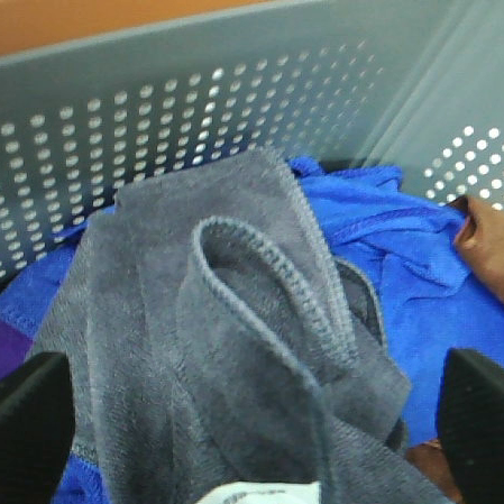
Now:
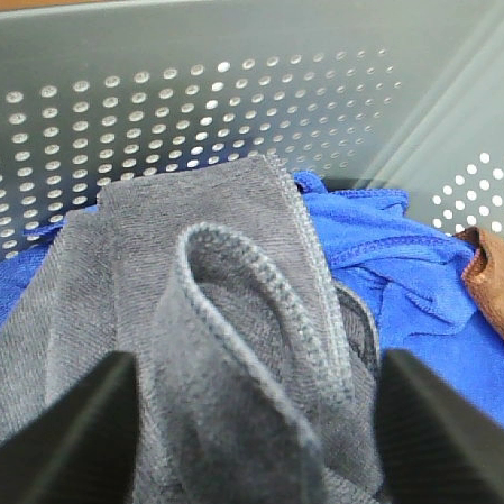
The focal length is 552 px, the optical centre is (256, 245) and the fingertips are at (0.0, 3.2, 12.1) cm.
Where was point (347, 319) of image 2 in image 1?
[349, 290]
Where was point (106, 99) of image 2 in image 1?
[116, 112]
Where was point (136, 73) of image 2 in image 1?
[141, 87]
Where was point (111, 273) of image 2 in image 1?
[135, 266]
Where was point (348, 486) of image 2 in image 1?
[358, 433]
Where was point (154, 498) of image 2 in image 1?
[191, 452]
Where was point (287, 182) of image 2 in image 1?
[285, 171]
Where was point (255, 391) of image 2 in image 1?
[267, 352]
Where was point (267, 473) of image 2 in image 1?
[284, 418]
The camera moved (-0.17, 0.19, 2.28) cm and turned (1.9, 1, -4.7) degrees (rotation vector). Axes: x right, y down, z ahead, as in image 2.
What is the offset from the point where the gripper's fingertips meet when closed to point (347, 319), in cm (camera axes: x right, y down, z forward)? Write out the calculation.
In image 1: (349, 290)
Lens distortion: small, but the point shifts too little to triangulate reliably
Estimated depth ≈ 23.2 cm
Right of the camera = (x − centre x) × depth ÷ focal length = (347 − 256) × 23.2 ÷ 552 = 3.8 cm
Down from the camera = (y − centre y) × depth ÷ focal length = (319 − 245) × 23.2 ÷ 552 = 3.1 cm
From the fingertips = (right, down, depth) − fingertips = (3.8, 3.1, 23.2) − (0.0, 3.2, 12.1) = (3.8, -0.1, 11.1) cm
Between the fingers? no
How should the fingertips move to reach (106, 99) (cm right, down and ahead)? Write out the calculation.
In image 1: (116, 112)
Lens distortion: small
Corrected for the turn = (116, 112) rotated by (-1.9, -1, 4.7) degrees = (117, 119)
Disparity in y = 119 − 99 = 20 px
Pixels from centre = 119 − 245 = -126 px
Depth = (focal length × move down − pixels from centre × move ahead) ÷ disparity = (552 × 0.19 − (-126) × 2.28) ÷ 20 = (104.88 − (-287.28)) ÷ 20 = 392.16 ÷ 20 = 19.6 cm
Right of the camera = (x − centre x) × depth ÷ focal length = (106 − 256) × 19.6 ÷ 552 = -5.3 cm
Down from the camera = (y − centre y) × depth ÷ focal length = (99 − 245) × 19.6 ÷ 552 = -5.2 cm
From the fingertips = (right, down, depth) − fingertips = (-5.3, -5.2, 19.6) − (0.0, 3.2, 12.1) = (-5.3, -8.4, 7.5) cm
Between the fingers? no
